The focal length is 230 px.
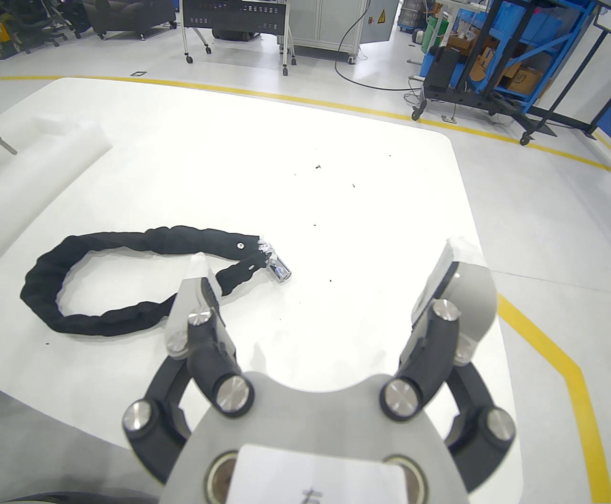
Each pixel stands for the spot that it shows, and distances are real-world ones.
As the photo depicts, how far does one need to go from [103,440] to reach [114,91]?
0.67 m

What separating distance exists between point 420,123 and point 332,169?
1.96 metres

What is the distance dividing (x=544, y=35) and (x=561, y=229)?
193.0cm

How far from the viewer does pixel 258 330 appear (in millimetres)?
236

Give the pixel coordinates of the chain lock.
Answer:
(120, 241)

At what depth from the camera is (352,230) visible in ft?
1.05

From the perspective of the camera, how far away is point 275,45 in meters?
3.05

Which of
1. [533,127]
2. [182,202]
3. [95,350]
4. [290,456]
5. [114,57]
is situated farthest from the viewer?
[114,57]

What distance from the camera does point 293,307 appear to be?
254mm

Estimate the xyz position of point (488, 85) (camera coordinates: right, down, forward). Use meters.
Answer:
(1.528, -1.370, 1.912)

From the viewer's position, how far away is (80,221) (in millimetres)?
287

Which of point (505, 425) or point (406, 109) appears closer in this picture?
point (505, 425)

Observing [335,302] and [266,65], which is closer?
[335,302]

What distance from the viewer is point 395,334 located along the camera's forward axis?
0.25 meters

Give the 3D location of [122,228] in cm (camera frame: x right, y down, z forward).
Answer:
(-25.2, -1.7, 28.8)

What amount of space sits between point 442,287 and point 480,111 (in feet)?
9.71

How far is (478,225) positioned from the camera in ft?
4.07

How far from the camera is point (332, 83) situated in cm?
235.4
